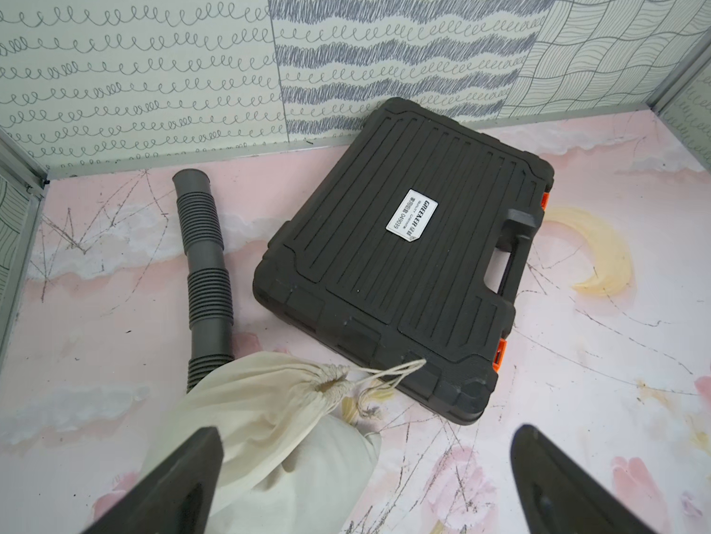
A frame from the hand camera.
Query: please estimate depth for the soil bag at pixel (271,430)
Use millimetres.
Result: 215 mm.
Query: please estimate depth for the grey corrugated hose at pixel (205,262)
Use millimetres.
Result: 383 mm.
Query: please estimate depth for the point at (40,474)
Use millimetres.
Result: 321 mm.
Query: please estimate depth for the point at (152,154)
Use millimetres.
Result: 527 mm.
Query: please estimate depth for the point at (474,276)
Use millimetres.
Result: 354 mm.
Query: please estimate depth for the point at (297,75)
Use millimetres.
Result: 470 mm.
